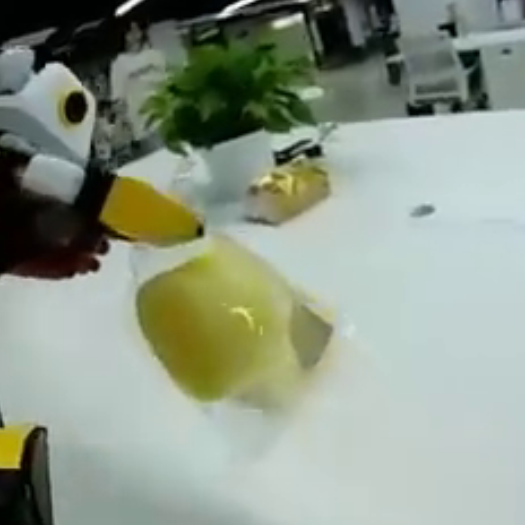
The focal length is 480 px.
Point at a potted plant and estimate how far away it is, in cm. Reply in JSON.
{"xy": [220, 107], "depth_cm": 89.6}
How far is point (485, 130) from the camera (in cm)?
99.6
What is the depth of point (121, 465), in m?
0.358
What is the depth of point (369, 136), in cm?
122.3
